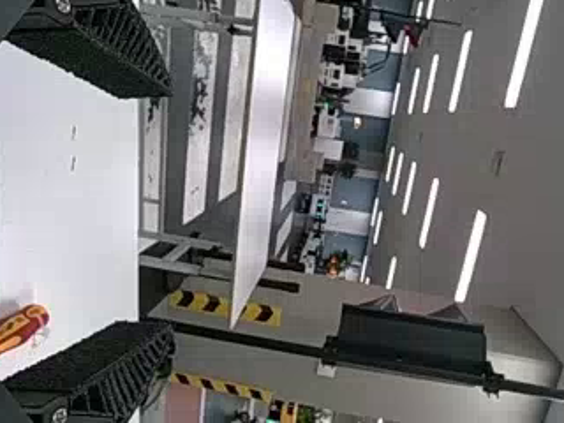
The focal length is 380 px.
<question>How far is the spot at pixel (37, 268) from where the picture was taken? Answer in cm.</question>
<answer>45</answer>
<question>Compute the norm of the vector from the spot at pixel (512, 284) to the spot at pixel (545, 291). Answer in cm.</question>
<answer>52</answer>
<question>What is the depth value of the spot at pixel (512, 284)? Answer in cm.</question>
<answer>320</answer>
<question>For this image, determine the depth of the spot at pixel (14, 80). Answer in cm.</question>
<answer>38</answer>
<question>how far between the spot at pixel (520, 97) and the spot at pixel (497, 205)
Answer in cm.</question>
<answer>111</answer>
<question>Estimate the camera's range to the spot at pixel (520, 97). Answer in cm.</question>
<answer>365</answer>
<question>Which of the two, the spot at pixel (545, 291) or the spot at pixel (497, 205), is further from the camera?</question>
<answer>spot at pixel (497, 205)</answer>
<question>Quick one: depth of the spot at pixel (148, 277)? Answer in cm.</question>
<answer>249</answer>
